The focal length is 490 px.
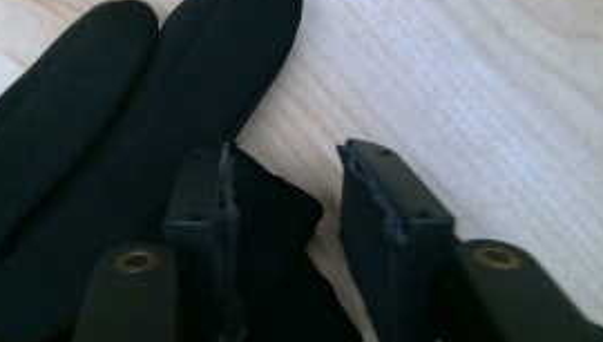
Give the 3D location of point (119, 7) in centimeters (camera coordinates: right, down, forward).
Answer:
(-4.3, -3.8, 10.8)

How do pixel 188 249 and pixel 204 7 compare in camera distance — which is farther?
pixel 204 7

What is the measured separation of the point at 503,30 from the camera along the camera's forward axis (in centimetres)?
12.2

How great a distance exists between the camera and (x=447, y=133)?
0.121 meters

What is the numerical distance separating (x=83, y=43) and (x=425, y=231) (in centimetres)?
7.3

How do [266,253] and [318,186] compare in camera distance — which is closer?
[266,253]

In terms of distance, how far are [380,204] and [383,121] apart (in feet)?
0.151

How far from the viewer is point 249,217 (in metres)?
0.093

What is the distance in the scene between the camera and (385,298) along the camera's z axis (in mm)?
79

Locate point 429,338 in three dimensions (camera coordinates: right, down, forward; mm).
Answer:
(19, 26, 78)

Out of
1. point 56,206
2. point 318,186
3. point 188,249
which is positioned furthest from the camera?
point 318,186

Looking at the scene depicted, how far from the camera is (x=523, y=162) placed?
122 mm

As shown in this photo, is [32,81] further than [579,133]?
No

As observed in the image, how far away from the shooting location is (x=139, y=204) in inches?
3.65

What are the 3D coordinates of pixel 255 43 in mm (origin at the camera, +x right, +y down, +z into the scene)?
(-9, -25, 95)

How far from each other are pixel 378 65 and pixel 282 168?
0.035 meters

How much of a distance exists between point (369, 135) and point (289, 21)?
1.34 inches

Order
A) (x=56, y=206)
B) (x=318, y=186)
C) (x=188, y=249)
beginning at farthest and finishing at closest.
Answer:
(x=318, y=186), (x=56, y=206), (x=188, y=249)

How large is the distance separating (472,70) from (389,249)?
0.065m

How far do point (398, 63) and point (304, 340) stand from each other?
0.068 metres

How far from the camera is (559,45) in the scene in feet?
0.403

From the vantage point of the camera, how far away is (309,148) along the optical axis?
0.119 metres

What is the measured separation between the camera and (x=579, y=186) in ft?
0.400
